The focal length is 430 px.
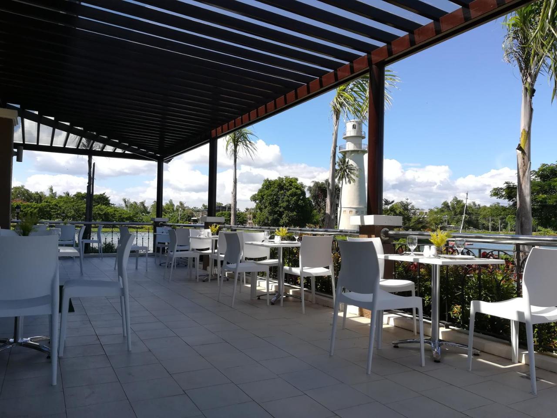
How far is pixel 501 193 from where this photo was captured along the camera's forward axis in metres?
32.8

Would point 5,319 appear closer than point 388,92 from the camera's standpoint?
Yes

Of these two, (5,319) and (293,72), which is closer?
(5,319)

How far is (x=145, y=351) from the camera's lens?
3.27 metres

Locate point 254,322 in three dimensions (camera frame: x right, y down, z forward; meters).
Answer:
(-0.24, 1.14, 4.28)

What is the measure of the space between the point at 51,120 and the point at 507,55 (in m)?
10.6

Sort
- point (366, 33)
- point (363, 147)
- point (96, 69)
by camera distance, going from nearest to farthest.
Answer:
1. point (366, 33)
2. point (96, 69)
3. point (363, 147)

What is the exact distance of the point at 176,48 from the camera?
4648 mm

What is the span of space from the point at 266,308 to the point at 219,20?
3136 mm

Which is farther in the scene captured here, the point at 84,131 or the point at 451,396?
the point at 84,131

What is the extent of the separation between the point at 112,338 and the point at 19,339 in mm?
691

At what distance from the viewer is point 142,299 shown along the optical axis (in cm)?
541

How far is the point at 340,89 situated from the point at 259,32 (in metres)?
13.2

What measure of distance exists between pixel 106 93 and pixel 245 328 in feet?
14.3

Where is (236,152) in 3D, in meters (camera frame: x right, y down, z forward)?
(-2.12, -2.90, 21.81)

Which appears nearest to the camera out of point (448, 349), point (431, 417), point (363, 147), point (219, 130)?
point (431, 417)

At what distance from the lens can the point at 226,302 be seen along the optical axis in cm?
530

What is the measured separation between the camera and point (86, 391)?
2.46 metres

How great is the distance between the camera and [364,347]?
3.50 metres

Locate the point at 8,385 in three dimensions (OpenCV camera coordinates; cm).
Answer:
(-160, 104, 254)

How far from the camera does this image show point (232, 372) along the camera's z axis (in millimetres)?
2824

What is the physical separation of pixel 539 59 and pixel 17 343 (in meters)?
11.2

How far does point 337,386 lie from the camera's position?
2617 mm
